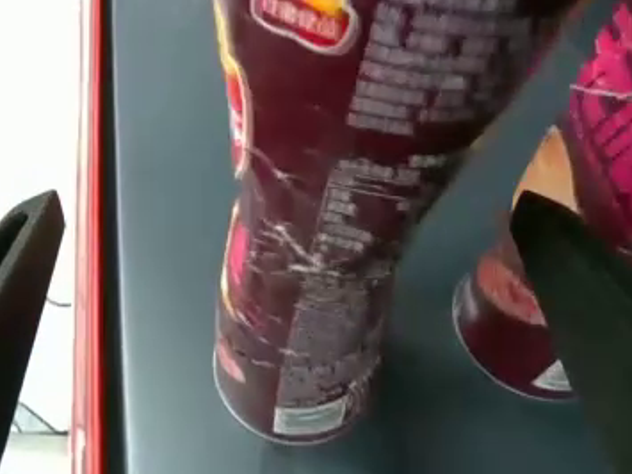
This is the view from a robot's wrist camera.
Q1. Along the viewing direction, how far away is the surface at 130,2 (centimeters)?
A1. approx. 38.1 cm

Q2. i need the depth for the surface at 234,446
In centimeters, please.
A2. approx. 23.0 cm

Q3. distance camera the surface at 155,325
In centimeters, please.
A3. approx. 25.6 cm

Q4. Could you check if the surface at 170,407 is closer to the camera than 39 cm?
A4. yep

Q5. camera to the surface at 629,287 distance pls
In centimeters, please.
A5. approx. 9.9 cm

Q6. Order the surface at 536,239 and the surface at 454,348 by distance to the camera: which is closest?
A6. the surface at 536,239

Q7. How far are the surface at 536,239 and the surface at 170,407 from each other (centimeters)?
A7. approx. 17.1 cm

